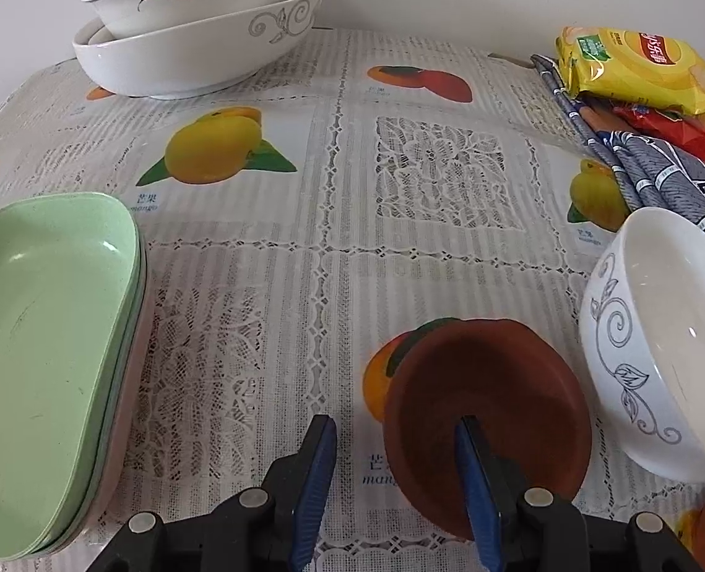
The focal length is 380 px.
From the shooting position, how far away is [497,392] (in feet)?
0.397

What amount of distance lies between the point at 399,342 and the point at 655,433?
0.330 feet

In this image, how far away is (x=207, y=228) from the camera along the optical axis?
170mm

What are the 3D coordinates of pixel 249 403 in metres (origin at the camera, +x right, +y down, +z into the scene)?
(-0.038, 0.041, 0.129)

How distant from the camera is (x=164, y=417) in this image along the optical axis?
124 mm

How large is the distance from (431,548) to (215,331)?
0.114m

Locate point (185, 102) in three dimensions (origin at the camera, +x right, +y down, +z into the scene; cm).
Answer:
(-12.1, -13.3, 23.1)

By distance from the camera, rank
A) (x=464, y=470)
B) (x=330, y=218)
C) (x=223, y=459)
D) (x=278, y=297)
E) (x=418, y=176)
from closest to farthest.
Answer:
(x=464, y=470)
(x=223, y=459)
(x=278, y=297)
(x=330, y=218)
(x=418, y=176)

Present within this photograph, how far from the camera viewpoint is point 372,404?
5.23 inches

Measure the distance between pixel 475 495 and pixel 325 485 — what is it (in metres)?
0.042

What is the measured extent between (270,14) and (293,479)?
9.32 inches

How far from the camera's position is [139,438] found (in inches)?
4.67

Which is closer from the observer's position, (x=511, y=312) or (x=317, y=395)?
(x=317, y=395)

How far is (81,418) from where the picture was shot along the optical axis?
106 millimetres

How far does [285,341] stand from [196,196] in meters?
0.094

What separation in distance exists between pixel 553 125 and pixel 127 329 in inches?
12.55

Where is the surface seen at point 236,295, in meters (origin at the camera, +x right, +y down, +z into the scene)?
(-0.048, 0.003, 0.152)

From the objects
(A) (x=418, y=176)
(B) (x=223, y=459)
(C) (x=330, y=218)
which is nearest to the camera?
(B) (x=223, y=459)

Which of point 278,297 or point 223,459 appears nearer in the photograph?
point 223,459

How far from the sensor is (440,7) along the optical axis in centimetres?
31.6

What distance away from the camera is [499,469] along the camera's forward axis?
81 millimetres

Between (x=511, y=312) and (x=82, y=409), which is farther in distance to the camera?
(x=511, y=312)

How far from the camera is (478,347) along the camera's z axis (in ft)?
0.393
